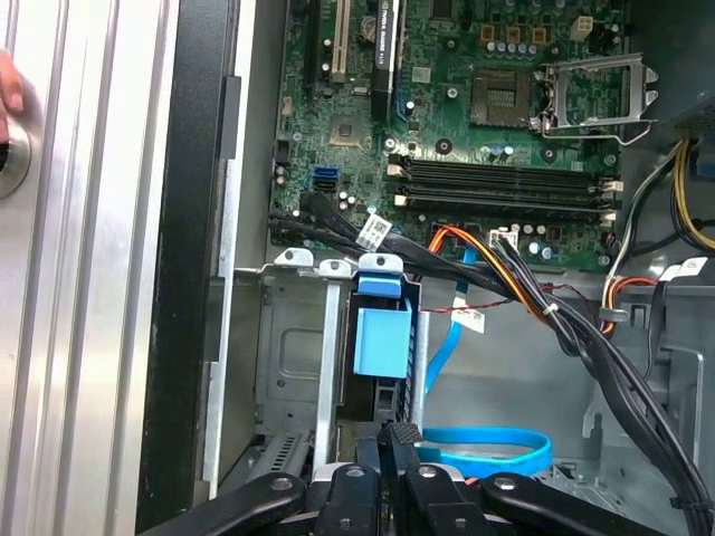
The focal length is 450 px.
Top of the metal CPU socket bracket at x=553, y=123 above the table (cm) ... 5
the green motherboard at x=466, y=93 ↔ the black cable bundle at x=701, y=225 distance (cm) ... 20
